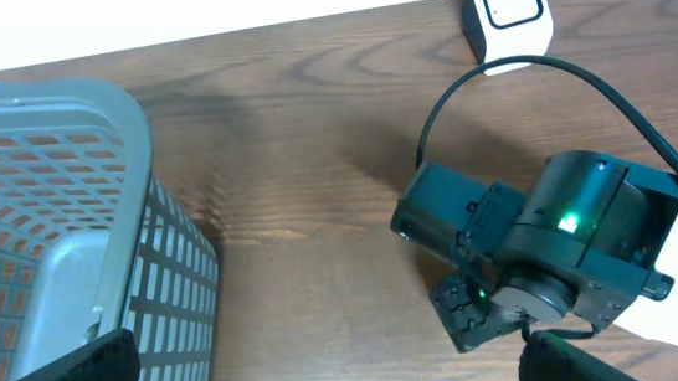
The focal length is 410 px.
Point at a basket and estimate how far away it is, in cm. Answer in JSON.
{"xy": [70, 255], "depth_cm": 50.9}
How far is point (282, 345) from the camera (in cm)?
47.2
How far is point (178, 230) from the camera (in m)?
0.34
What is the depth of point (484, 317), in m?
0.35
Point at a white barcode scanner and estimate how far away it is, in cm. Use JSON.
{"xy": [506, 15], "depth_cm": 51.0}
